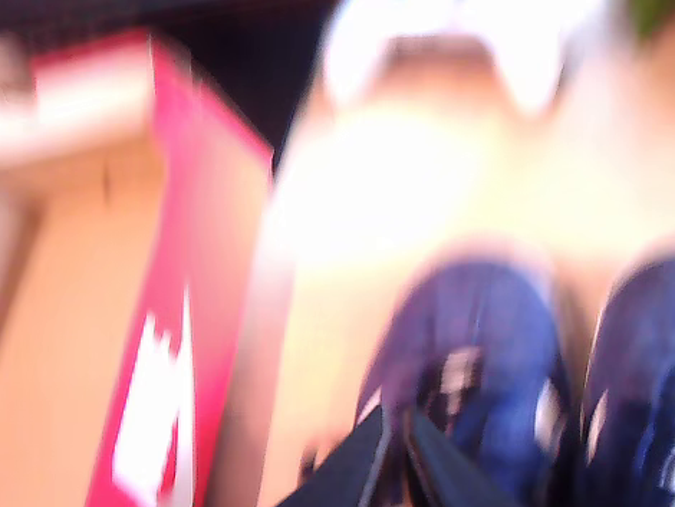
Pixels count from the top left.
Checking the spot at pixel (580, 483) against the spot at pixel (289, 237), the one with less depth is the spot at pixel (580, 483).
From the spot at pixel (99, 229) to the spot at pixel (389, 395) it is 29.1 cm.
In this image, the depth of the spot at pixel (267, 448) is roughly 33.6 cm.
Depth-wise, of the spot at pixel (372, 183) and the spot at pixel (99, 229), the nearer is the spot at pixel (372, 183).
